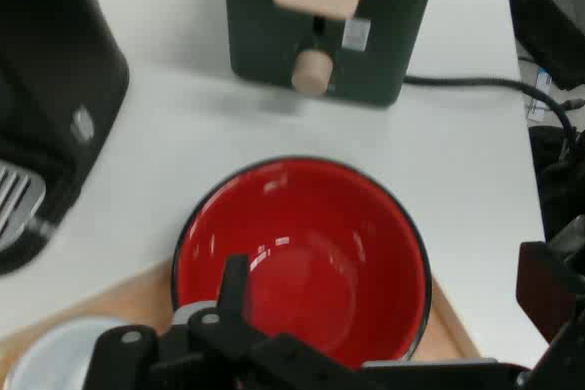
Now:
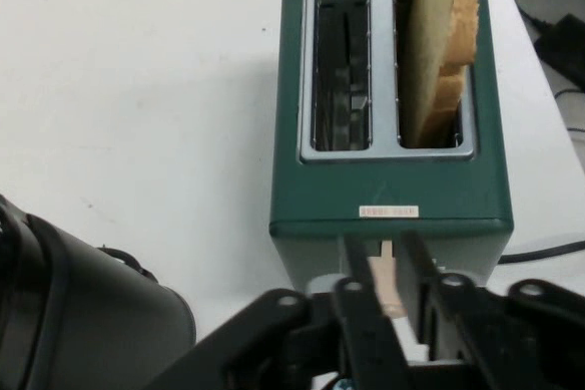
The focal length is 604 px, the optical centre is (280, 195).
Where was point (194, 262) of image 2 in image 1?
[141, 30]
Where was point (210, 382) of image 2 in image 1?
on the gripper
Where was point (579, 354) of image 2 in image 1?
out of view
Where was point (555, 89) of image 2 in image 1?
hidden
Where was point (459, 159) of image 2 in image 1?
out of view
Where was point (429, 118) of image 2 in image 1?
out of view
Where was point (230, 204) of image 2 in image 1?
out of view
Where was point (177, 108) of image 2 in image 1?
out of view
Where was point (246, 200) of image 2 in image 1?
out of view
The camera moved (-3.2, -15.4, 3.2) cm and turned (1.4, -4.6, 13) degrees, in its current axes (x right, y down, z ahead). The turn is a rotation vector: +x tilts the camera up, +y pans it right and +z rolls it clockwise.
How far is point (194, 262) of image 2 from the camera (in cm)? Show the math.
Same point in image 1: (141, 30)
Lens distortion: small
With the camera's turn undone = (141, 30) rotated by (-1.4, 4.6, -13) degrees = (161, 78)
Parallax in y = 78 - 262 = -184 px
Pixels from centre = 78 - 195 = -117 px
Depth = (focal length * move down - pixels from centre * move ahead) / parallax = (604 * (-15.4) - (-117) * 3.2) / (-184) = (-9301.6 - (-374.4)) / (-184) = -8927.2 / (-184) = 48.5 cm
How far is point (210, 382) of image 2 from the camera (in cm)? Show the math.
Same point in image 1: it moves with the camera, so can't triangulate
Estimated depth ~ 11.3 cm
